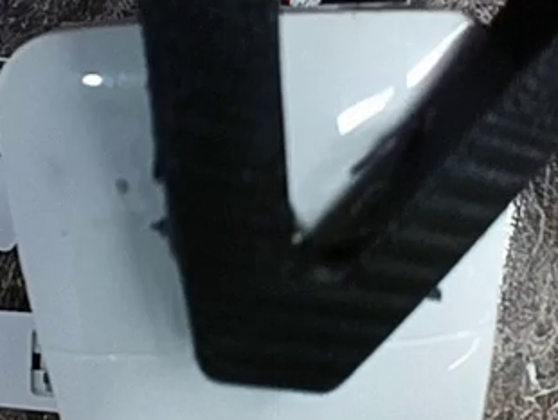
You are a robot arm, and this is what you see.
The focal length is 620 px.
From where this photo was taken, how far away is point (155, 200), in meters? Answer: Looks like 0.062 meters.
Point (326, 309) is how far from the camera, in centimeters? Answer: About 5.5 centimeters.
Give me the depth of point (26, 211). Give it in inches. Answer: Depth: 2.4 inches.
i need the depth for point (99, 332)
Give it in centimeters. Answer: About 6.6 centimeters.
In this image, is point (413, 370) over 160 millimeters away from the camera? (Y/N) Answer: N
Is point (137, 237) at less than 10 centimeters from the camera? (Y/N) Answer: Y
